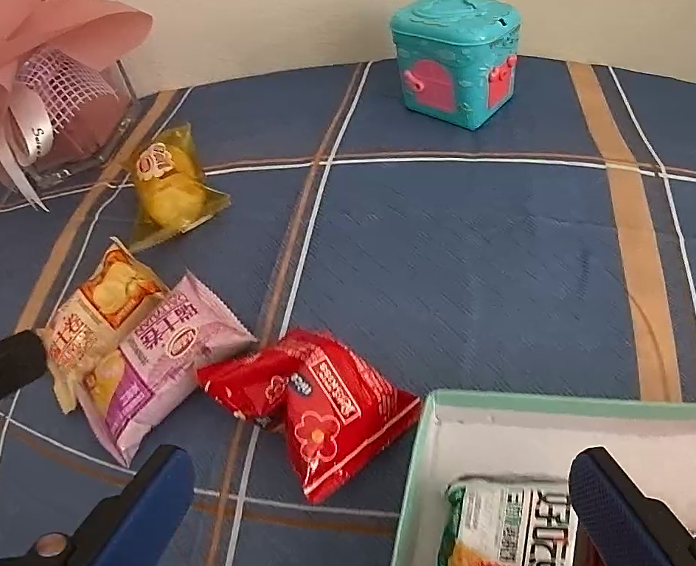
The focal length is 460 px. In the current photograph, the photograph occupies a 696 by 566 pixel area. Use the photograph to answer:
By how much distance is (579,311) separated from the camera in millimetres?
218

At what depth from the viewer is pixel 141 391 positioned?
0.671 ft

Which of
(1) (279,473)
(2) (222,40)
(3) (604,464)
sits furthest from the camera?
(2) (222,40)

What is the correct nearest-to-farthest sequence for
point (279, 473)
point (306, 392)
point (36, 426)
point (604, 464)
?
point (604, 464)
point (306, 392)
point (279, 473)
point (36, 426)

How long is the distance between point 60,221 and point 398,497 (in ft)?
1.243

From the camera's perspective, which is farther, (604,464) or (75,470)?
(75,470)

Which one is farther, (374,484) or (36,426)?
(36,426)

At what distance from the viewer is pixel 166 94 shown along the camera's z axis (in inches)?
18.14

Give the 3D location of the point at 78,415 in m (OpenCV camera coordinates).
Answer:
(-0.171, 0.080, 0.240)

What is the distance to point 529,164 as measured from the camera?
0.931 ft

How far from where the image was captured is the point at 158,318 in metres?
0.223

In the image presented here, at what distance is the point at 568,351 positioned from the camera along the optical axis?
0.207 meters

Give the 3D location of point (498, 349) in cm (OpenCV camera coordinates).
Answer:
(7.5, 3.3, 21.5)

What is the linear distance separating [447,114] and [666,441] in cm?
26.6

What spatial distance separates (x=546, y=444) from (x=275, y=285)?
0.561 feet

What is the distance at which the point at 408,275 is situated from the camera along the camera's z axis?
250 millimetres

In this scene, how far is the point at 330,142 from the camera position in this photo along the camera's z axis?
0.334 metres

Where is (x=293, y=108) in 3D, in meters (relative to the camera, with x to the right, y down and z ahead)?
(-0.050, -0.154, 0.378)

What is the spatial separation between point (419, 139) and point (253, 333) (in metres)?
0.184

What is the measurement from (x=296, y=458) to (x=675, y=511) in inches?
6.84

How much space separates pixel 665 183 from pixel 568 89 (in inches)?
5.21

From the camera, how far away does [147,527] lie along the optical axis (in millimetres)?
78

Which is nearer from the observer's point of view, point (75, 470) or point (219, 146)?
point (75, 470)
